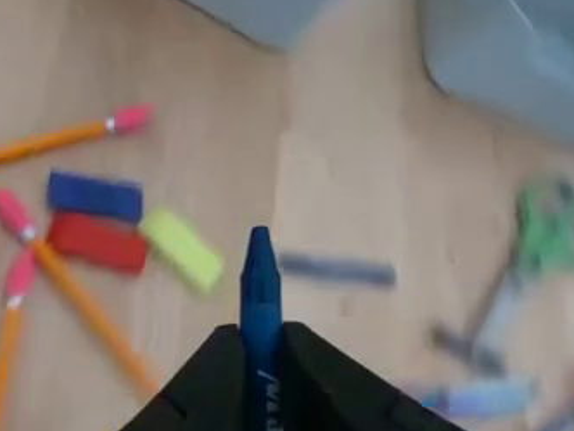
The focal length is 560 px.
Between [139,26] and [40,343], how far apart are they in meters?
0.197

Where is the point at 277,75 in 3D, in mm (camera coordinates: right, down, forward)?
(-8, -91, 374)

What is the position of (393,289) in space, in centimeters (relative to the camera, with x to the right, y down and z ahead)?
(6.4, 4.6, 35.5)

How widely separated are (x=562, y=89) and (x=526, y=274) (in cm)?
13.6

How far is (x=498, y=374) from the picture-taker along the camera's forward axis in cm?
37.2

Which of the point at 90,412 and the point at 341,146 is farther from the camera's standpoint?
the point at 341,146

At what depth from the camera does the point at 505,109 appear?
46.0 centimetres

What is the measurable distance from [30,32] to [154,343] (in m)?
0.183

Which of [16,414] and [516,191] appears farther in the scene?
[516,191]

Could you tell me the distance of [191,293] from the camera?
0.286 meters

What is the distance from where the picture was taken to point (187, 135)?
0.321 meters

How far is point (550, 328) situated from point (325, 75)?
0.767 ft

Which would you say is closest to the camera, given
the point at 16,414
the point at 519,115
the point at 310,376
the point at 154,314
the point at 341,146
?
the point at 310,376

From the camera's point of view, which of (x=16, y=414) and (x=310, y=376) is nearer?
(x=310, y=376)

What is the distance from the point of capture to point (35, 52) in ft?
0.958

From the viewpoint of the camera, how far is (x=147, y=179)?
0.977ft

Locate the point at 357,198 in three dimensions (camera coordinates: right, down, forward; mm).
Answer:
(43, -10, 368)

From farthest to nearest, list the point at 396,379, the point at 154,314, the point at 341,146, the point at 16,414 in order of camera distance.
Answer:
the point at 341,146 > the point at 396,379 > the point at 154,314 > the point at 16,414

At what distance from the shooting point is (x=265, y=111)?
35.7cm

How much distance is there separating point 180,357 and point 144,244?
2.33 inches

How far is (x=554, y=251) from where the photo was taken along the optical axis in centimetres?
43.1

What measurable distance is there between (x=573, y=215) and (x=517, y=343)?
0.130 m

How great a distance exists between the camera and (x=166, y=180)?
0.996 feet
